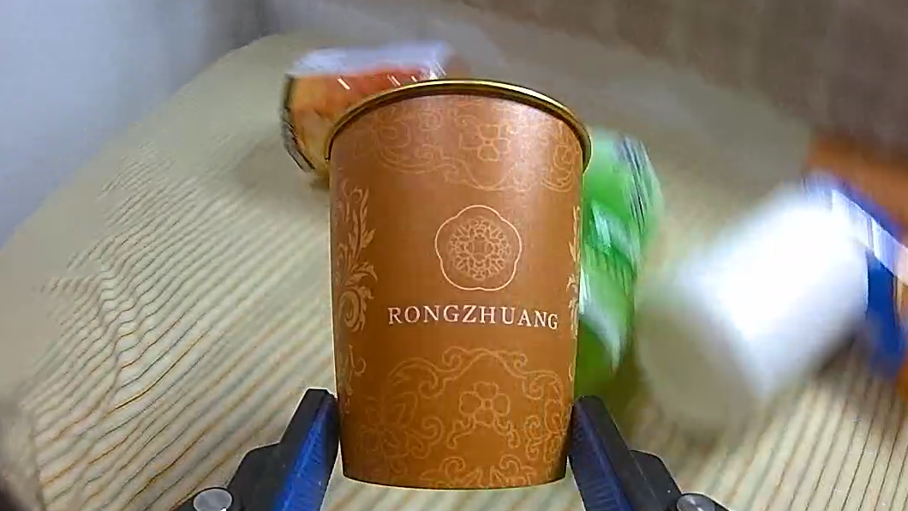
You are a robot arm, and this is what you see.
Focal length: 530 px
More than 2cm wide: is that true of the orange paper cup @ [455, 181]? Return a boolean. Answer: true
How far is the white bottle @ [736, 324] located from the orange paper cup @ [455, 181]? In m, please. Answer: roughly 0.130m
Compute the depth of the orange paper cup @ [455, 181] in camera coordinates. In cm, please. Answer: roughly 9.5cm
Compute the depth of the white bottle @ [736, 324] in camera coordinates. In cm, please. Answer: roughly 16.7cm
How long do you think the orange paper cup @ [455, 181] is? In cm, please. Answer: roughly 7.7cm
